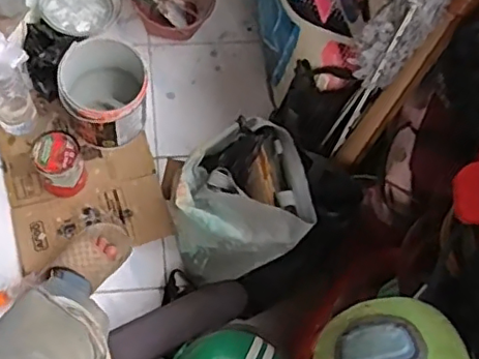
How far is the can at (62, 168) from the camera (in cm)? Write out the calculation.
Edge pixels: (58, 130), (58, 196)
True span ~ 13.7 cm
Apparent span = 196 - 130 = 66 px
Focal length ~ 610 px
Distance = focal length * true span / apparent span = 610 * 13.7 / 66 = 126.6 cm
